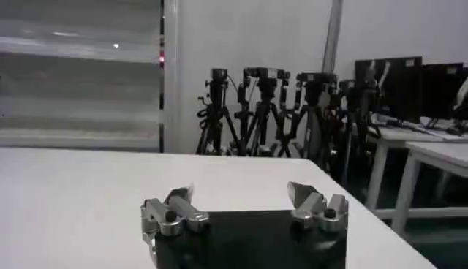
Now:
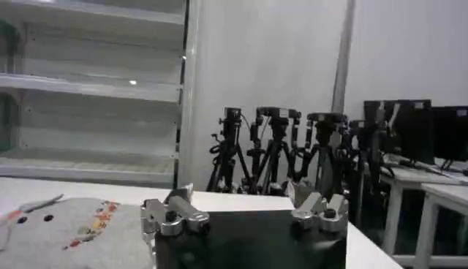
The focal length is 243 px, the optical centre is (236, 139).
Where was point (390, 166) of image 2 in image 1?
[378, 126]
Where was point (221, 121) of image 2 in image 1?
[207, 83]
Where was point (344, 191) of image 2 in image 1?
[331, 151]
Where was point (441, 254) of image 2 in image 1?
[418, 207]
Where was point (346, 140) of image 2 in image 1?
[335, 101]
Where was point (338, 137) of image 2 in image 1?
[327, 97]
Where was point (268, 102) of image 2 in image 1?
[256, 62]
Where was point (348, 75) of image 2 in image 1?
[340, 32]
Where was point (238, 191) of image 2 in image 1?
[227, 153]
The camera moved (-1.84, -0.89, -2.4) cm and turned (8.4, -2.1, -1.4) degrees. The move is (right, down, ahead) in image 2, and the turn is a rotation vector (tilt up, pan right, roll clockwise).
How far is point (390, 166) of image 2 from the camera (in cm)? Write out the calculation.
In image 1: (378, 126)
Lens distortion: small
Corrected for the turn = (378, 126) rotated by (-8.4, 2.1, 1.4) degrees = (391, 166)
Parallax in x = 391 - 390 = 1 px, too small to triangulate
Depth by eye ≈ 156.2 cm
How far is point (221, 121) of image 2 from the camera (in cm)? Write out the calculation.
In image 1: (207, 83)
Lens distortion: small
Corrected for the turn = (207, 83) rotated by (-8.4, 2.1, 1.4) degrees = (217, 119)
Parallax in x = 217 - 221 = -4 px, too small to triangulate
Depth by eye ≈ 127.8 cm
